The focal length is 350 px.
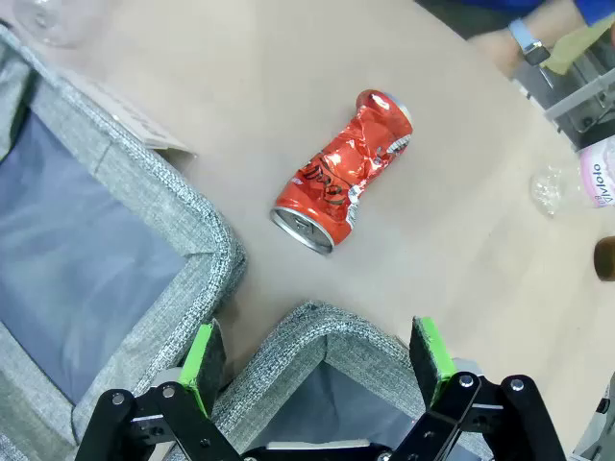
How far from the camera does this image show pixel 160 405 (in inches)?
3.63

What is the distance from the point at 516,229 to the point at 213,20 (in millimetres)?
361

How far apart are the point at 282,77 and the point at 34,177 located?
240 millimetres

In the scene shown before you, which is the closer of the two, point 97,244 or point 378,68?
point 97,244

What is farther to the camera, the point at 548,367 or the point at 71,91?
the point at 548,367

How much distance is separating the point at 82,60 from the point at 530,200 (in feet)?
1.57

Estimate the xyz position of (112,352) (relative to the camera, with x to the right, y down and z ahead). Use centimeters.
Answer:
(-14.9, 8.8, 22.6)

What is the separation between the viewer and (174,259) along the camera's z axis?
243 millimetres

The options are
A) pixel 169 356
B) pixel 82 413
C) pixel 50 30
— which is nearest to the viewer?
pixel 169 356

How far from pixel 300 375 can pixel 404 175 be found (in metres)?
0.18

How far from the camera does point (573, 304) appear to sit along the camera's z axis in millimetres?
299

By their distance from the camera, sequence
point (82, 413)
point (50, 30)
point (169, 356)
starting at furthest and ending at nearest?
point (50, 30), point (82, 413), point (169, 356)

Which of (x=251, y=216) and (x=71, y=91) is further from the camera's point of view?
(x=251, y=216)

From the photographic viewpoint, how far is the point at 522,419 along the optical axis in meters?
0.08

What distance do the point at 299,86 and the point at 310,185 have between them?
11.0 cm

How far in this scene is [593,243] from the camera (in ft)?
1.04

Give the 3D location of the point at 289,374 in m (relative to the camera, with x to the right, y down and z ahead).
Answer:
(-0.013, 0.096, 0.230)

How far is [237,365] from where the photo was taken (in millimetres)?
244

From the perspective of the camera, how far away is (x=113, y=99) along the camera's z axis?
0.25 metres

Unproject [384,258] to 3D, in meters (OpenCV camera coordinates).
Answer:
(0.062, 0.017, 0.273)

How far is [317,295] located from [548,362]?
10.32 inches

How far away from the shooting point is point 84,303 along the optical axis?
0.746 ft

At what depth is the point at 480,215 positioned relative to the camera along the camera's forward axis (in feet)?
0.96
